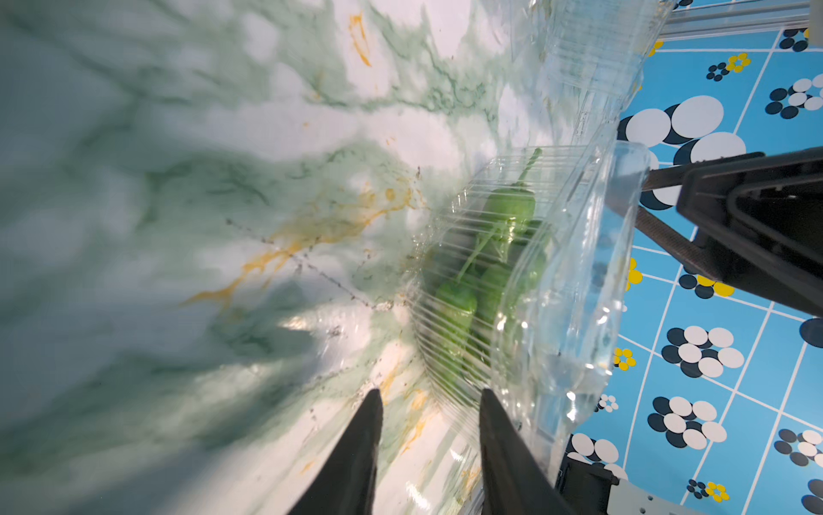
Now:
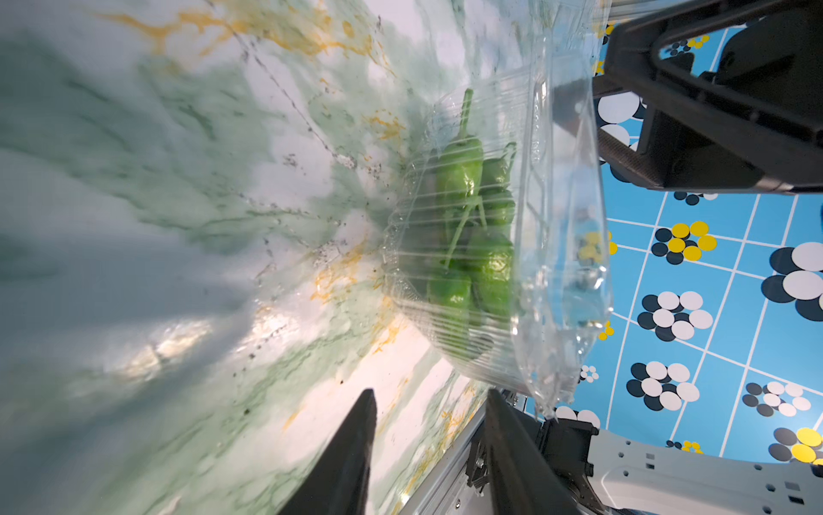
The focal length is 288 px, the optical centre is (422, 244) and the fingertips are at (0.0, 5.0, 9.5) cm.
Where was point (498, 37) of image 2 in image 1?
[529, 119]
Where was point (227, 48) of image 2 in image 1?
[284, 270]
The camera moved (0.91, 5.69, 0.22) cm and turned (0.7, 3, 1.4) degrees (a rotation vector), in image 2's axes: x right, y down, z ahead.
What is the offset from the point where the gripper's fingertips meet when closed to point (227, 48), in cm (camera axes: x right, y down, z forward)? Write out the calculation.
In image 1: (284, 270)
Lens distortion: small
Corrected for the turn = (284, 270) rotated by (-0.7, -3, -1.4) degrees = (266, 278)
Parallax in y = 278 - 48 = 230 px
Pixels from centre = 278 - 244 = 34 px
Depth = (focal length * move down - pixels from centre * move ahead) / parallax = (288 * 5.69 - 34 * 0.22) / 230 = (1638.72 - 7.48) / 230 = 1631.24 / 230 = 7.1 cm
Right of the camera ~ -4.8 cm
Down from the camera ~ -4.5 cm
From the fingertips = (right, down, depth) - fingertips = (-4.8, -4.5, 7.1) - (0.0, 5.0, 9.5) = (-4.8, -9.5, -2.4) cm
Is that point where the fingertips would close? no
